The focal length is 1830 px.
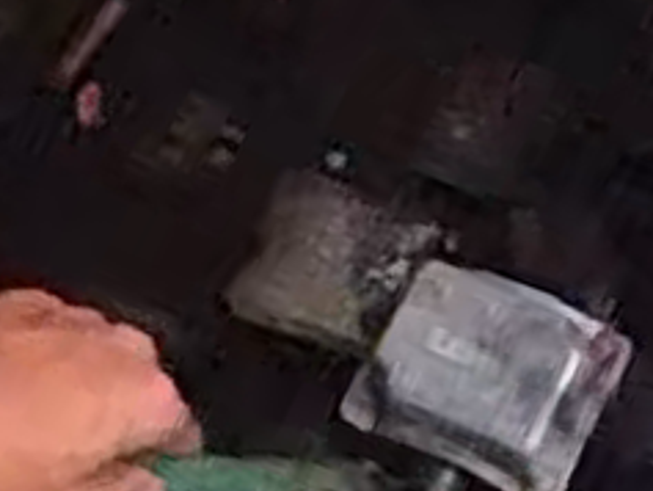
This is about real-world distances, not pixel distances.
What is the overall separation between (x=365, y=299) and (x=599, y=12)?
0.413m

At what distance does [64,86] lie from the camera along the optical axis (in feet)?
4.989

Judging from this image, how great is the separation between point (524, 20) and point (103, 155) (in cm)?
36.6

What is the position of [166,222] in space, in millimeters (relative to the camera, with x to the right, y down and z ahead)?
(-131, -19, 1506)

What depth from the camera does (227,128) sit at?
1525mm

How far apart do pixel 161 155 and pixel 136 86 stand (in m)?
0.062

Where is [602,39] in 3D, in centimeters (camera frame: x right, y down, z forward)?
(21.9, -16.3, 145.1)

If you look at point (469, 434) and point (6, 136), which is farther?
point (6, 136)

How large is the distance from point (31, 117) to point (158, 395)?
0.914m

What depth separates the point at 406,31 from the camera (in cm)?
153.7

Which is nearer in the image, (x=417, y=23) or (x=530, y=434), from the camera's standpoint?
(x=530, y=434)

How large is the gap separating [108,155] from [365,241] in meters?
0.401

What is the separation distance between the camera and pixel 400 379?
0.641 meters

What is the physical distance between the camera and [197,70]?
1.540 meters

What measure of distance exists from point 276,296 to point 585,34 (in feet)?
1.371

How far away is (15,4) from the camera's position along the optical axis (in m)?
1.514

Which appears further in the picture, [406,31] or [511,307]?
[406,31]

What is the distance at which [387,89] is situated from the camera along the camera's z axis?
59.96 inches

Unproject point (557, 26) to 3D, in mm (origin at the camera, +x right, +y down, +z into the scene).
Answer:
(189, -179, 1488)

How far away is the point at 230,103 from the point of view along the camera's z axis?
1.530 m

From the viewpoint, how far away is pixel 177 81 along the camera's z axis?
153.5 centimetres
